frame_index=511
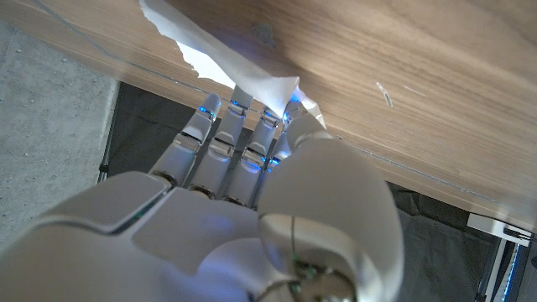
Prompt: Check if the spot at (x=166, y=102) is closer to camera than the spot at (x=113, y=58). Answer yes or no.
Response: No

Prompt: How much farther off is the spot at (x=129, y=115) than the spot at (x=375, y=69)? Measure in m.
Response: The gap is 0.539 m.

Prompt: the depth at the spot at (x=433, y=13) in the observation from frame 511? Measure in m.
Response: Approximately 0.079 m.

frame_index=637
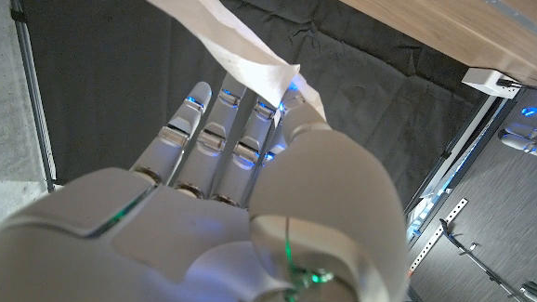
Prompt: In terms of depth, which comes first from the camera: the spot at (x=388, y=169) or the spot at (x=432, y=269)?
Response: The spot at (x=388, y=169) is closest.

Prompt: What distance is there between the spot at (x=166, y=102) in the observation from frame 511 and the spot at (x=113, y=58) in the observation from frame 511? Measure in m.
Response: Somewhere around 0.322 m.

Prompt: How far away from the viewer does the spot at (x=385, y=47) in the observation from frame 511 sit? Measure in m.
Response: The depth is 0.104 m.

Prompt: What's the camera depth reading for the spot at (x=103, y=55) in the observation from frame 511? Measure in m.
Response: Depth: 0.340 m.

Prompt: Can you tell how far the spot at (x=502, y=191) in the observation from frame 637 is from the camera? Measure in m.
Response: Somewhere near 1.469 m.

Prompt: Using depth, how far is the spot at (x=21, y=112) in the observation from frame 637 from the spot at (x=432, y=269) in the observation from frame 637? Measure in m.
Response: It's about 2.611 m.

